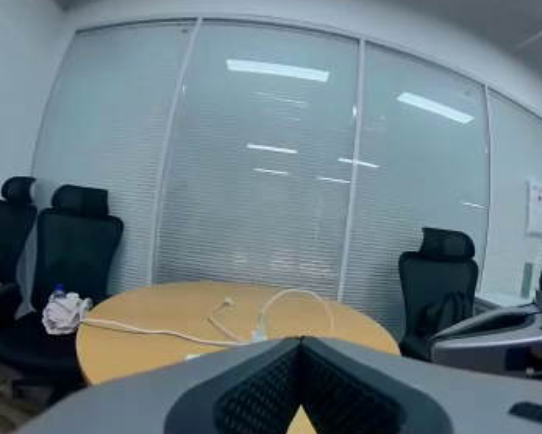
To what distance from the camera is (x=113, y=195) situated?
1293 millimetres

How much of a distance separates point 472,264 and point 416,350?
0.682 m

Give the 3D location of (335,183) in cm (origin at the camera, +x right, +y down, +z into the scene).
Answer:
(35.8, -19.2, 128.1)

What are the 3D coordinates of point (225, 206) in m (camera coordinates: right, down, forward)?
(-0.248, -0.056, 1.283)

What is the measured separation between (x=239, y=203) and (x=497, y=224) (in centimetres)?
181.4

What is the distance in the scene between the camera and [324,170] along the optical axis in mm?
1284

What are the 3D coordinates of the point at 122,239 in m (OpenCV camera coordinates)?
(-0.879, 0.128, 1.290)

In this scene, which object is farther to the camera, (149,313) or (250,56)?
(250,56)

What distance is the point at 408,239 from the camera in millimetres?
1269

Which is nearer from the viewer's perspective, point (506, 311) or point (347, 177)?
point (506, 311)

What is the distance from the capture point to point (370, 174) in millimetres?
1280

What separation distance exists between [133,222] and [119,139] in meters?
0.517

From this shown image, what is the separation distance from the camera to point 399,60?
1303mm

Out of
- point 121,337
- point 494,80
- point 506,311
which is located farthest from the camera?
point 494,80

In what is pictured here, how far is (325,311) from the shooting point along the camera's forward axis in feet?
2.983

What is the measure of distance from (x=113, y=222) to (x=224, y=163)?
712mm

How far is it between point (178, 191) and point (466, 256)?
64.63 inches

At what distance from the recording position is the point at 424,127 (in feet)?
4.226

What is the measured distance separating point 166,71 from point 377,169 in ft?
4.716

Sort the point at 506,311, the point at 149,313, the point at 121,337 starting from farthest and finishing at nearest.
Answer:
the point at 149,313 → the point at 121,337 → the point at 506,311

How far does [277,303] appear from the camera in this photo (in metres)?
0.962

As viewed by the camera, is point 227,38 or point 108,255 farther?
point 227,38

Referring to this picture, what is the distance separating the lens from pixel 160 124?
4.266ft
